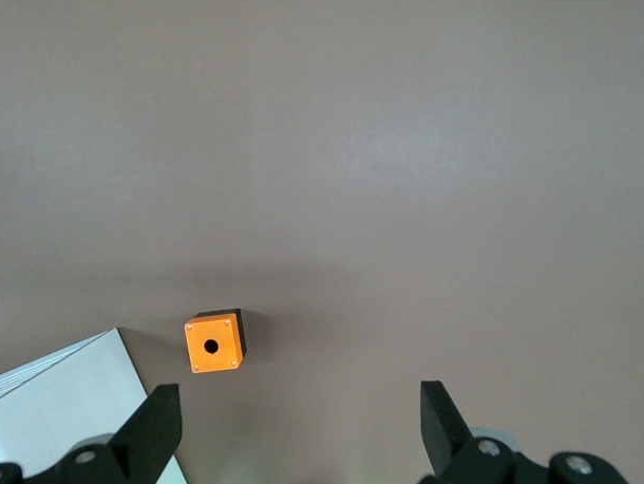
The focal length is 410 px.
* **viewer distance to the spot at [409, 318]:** 66.0 cm
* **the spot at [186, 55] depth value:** 62.8 cm
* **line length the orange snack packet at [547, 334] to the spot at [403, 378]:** not in view
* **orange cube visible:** yes
